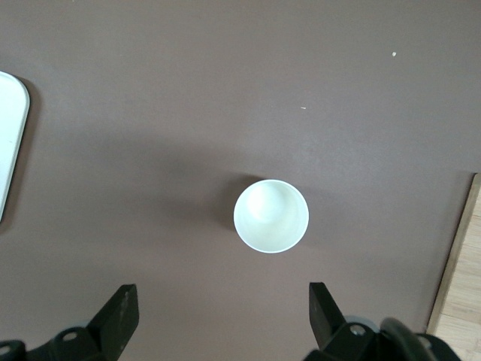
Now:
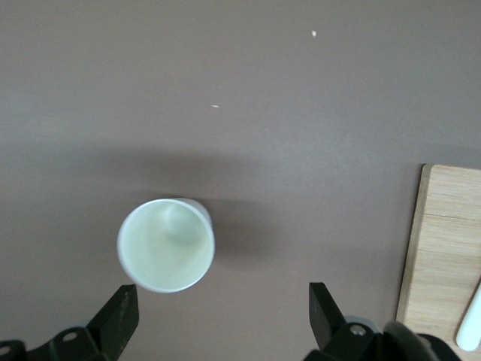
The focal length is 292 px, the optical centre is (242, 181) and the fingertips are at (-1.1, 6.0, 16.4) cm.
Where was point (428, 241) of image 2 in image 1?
[473, 238]
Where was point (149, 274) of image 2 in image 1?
[248, 238]
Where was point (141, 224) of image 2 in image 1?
[243, 200]
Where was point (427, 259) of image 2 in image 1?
[470, 253]
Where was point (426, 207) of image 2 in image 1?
[475, 210]
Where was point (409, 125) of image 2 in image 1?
[466, 138]
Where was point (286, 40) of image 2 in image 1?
[370, 58]
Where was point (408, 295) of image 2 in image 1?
[450, 281]
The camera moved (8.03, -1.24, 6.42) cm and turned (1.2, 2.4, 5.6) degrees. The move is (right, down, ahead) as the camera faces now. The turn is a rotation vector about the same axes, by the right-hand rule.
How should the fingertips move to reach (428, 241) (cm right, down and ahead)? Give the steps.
Same point in image 1: (473, 238)
Lens distortion: small
Corrected for the turn = (473, 238) rotated by (-1.2, -2.4, -5.6) degrees = (459, 221)
Parallax in x = 459 - 428 = 31 px
Pixels from centre = 459 - 242 = 217 px
Depth = (focal length · move right - pixels from centre · move ahead) / parallax = (292 · 8.03 - 217 · 6.42) / 31 = (2344.76 - 1393.14) / 31 = 951.62 / 31 = 30.7 cm
Right of the camera ≈ 19.8 cm
Down from the camera ≈ 6.4 cm
From the fingertips = (right, down, depth) - fingertips = (19.8, 6.4, 30.7) - (-1.1, 6.0, 16.4) = (20.9, 0.4, 14.3) cm
Between the fingers? no
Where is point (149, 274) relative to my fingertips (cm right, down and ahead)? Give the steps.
Same point in image 1: (248, 238)
Lens distortion: small
Corrected for the turn = (248, 238) rotated by (-1.2, -2.4, -5.6) degrees = (242, 244)
Parallax in x = 242 - 149 = 93 px
Pixels from centre = 242 - 242 = 0 px
Depth = (focal length · move right - pixels from centre · move ahead) / parallax = (292 · 8.03 - 0 · 6.42) / 93 = (2344.76 - 0) / 93 = 2344.76 / 93 = 25.2 cm
Right of the camera = (x - centre x) · depth / focal length = (149 - 242) · 25.2 / 292 = -8.0 cm
Down from the camera = (y - centre y) · depth / focal length = (274 - 181) · 25.2 / 292 = 8.0 cm
From the fingertips = (right, down, depth) - fingertips = (-8.0, 8.0, 25.2) - (-1.1, 6.0, 16.4) = (-6.9, 2.0, 8.8) cm
Between the fingers? no
